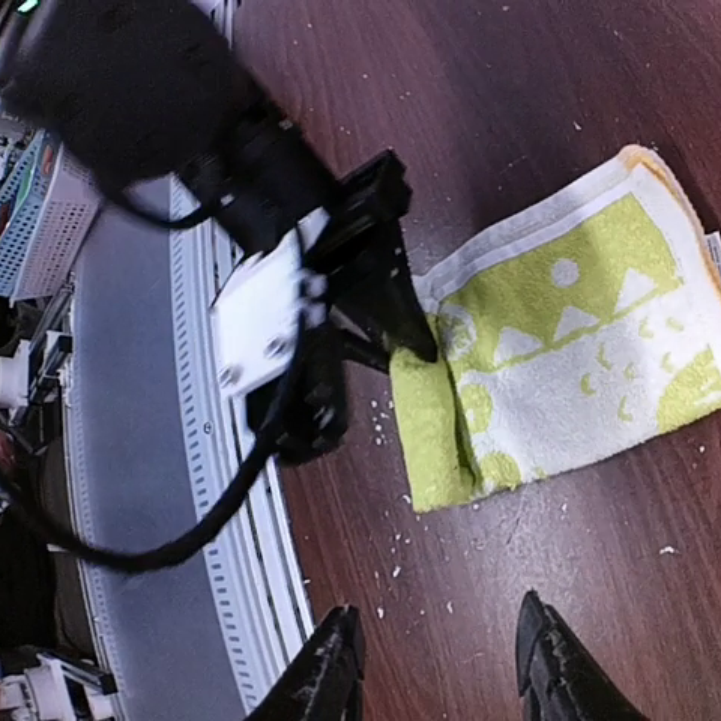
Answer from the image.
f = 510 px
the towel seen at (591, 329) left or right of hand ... Right
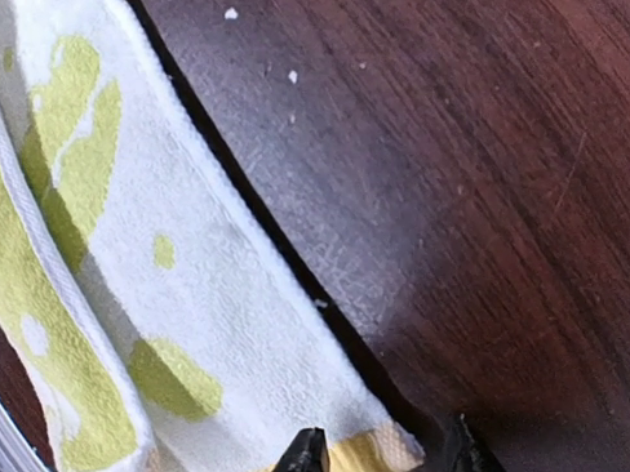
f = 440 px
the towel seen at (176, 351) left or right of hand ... Left
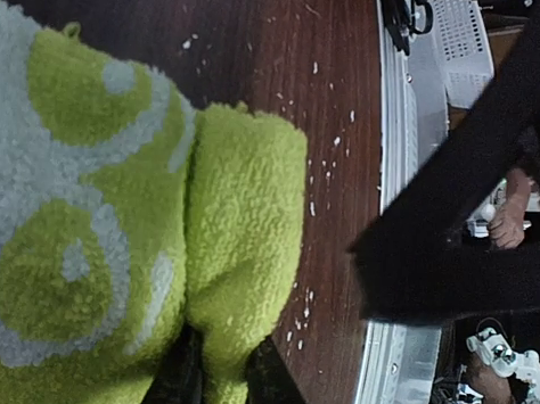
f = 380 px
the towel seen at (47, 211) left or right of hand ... Left
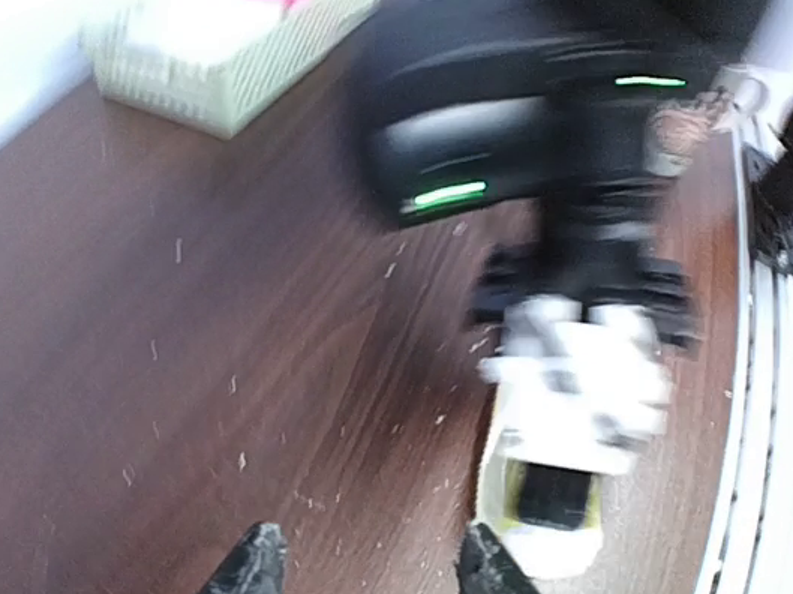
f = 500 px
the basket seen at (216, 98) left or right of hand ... Left
